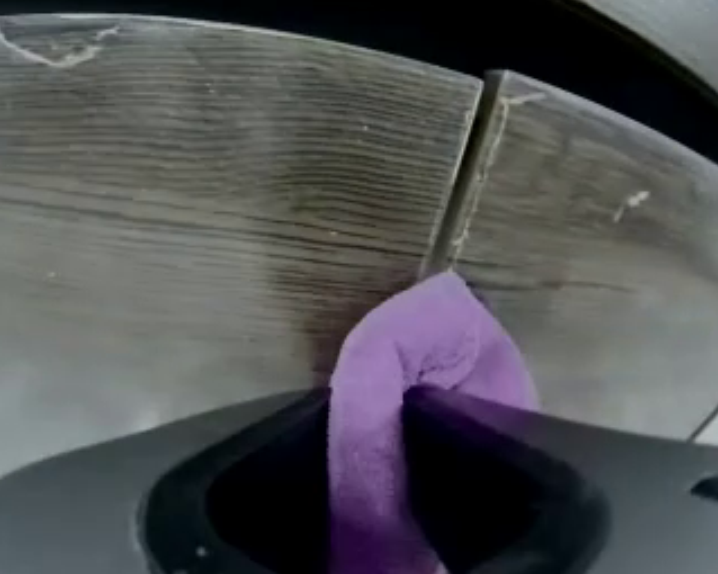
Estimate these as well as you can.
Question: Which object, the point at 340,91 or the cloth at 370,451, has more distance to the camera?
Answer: The cloth at 370,451.

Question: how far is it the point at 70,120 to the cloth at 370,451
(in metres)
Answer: 0.130 m.

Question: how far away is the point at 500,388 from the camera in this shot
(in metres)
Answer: 0.113 m.

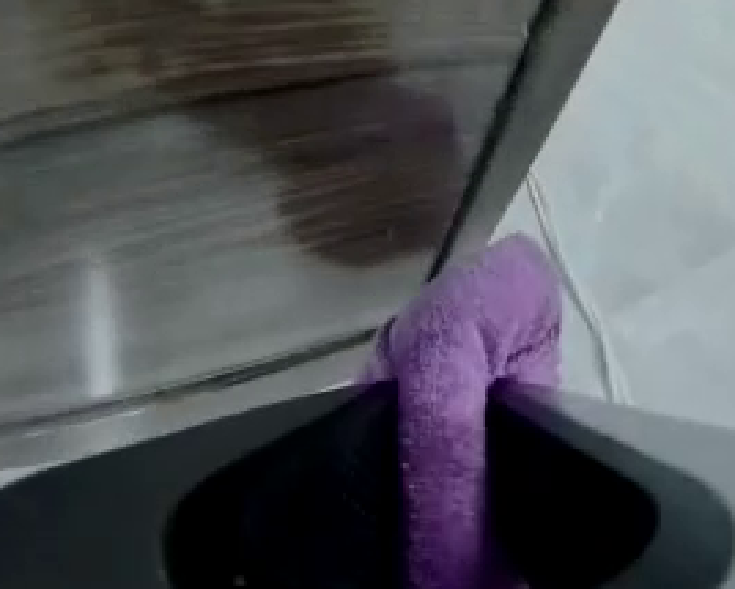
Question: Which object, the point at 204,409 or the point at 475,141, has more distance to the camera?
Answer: The point at 204,409.

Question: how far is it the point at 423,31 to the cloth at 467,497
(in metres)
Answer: 0.101 m.

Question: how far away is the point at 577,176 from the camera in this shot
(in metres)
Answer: 0.526 m.

